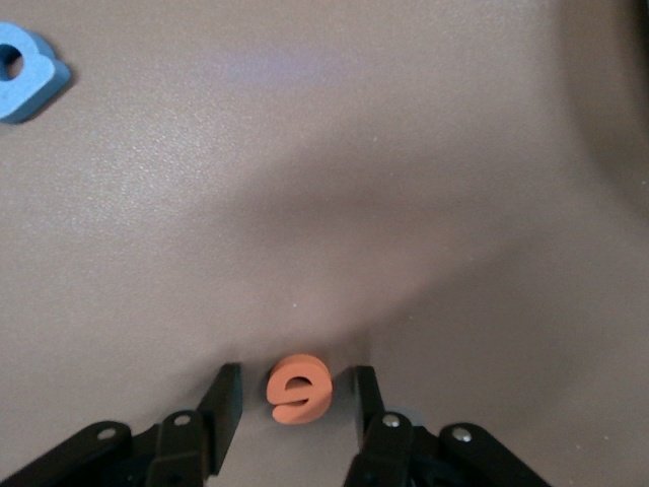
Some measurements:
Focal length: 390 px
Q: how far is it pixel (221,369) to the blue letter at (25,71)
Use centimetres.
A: roughly 12.0 cm
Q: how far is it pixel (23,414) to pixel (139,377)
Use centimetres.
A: roughly 4.7 cm
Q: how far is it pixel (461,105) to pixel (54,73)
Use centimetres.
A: roughly 13.8 cm
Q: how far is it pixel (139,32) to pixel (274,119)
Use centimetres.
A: roughly 5.3 cm
